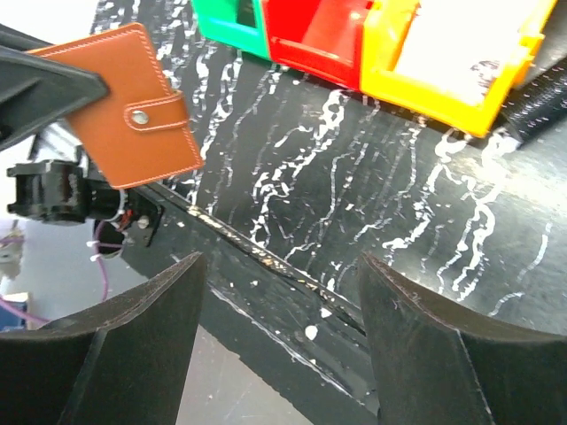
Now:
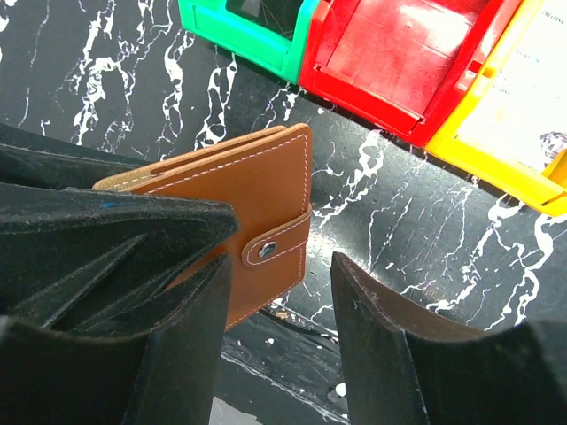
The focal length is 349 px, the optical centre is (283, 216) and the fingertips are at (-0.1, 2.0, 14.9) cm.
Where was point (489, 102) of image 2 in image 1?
[415, 39]
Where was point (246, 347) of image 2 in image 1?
[237, 289]
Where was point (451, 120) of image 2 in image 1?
[365, 55]
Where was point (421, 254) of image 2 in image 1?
[376, 194]
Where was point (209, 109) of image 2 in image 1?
[221, 94]
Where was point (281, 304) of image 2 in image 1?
[263, 247]
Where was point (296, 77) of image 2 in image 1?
[267, 53]
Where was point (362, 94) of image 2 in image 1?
[308, 53]
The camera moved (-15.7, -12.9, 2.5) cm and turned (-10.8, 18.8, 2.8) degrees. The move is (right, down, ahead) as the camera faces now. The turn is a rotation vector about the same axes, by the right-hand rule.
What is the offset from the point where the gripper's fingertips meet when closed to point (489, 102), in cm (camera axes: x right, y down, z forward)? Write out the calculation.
Same point in image 1: (415, 39)
Lens distortion: small
Corrected for the turn = (415, 39) rotated by (10.8, -18.8, -2.8) degrees = (292, -42)
Shift in x = 292 - 489 = -197 px
Pixels from centre = 292 - 283 = 9 px
Depth = (focal length × move right - pixels from centre × move ahead) / shift = (349 × (-15.7) - 9 × 2.5) / (-197) = (-5479.3 - 22.5) / (-197) = -5501.8 / (-197) = 27.9 cm
Right of the camera ≈ 16.7 cm
Down from the camera ≈ -9.2 cm
Offset = (right, down, depth) - fingertips = (16.7, -9.2, 27.9) - (-0.1, 2.0, 14.9) = (16.8, -11.2, 13.0) cm
Is that point where the fingertips would close? no
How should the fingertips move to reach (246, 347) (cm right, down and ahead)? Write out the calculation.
Same point in image 1: (237, 289)
Lens distortion: small
Corrected for the turn = (237, 289) rotated by (10.8, -18.8, -2.8) degrees = (115, 231)
Shift in x = 115 - 246 = -131 px
Pixels from centre = 115 - 283 = -168 px
Depth = (focal length × move right - pixels from centre × move ahead) / shift = (349 × (-15.7) - (-168) × 2.5) / (-131) = (-5479.3 - (-420)) / (-131) = -5059.3 / (-131) = 38.6 cm
Right of the camera = (x - centre x) × depth / focal length = (246 - 283) × 38.6 / 349 = -4.1 cm
Down from the camera = (y - centre y) × depth / focal length = (347 - 216) × 38.6 / 349 = 14.5 cm
Offset = (right, down, depth) - fingertips = (-4.1, 14.5, 38.6) - (-0.1, 2.0, 14.9) = (-4.0, 12.5, 23.7) cm
Is that point where the fingertips would close? no
